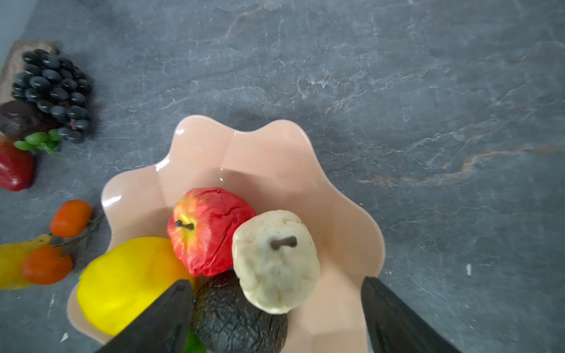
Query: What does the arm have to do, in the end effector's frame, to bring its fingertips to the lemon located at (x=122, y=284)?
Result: 10.9 cm left, 4.2 cm down, 3.4 cm forward
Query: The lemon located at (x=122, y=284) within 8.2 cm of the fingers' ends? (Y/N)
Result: N
